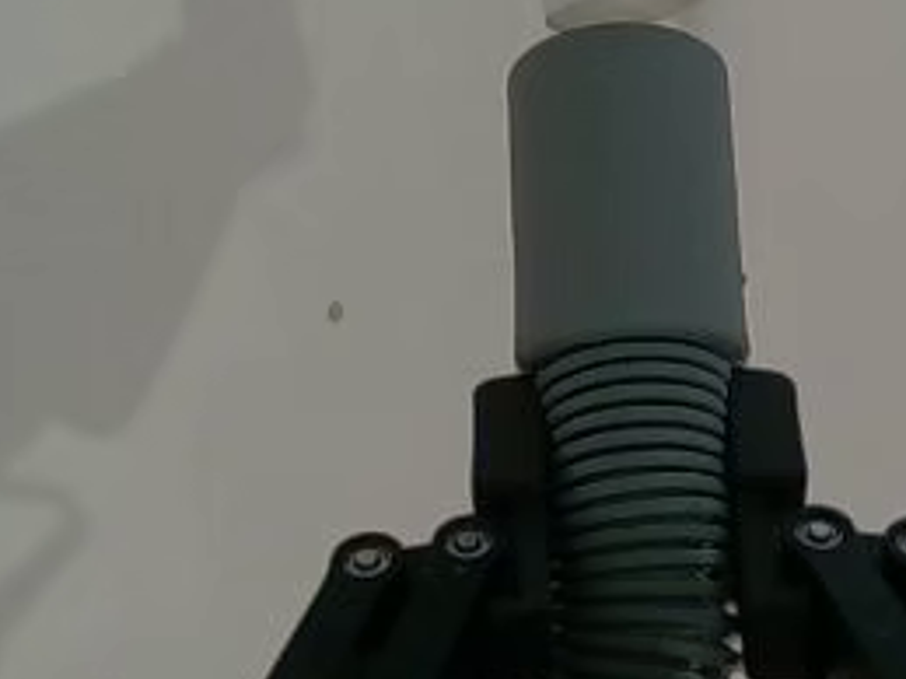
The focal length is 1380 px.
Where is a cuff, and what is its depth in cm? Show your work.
Position in the image: (627, 197)
Opposite edges: (620, 25), (630, 337)
Size in the image = sqrt((630 - 620)^2 + (337 - 25)^2) = 312 px
Actual size: about 4.1 cm
Depth = focal length * actual size / size in the image = 1380 * 4.1 / 312 = 18.1 cm
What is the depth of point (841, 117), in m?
0.429
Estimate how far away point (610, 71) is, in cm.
17.5
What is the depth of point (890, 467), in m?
0.424
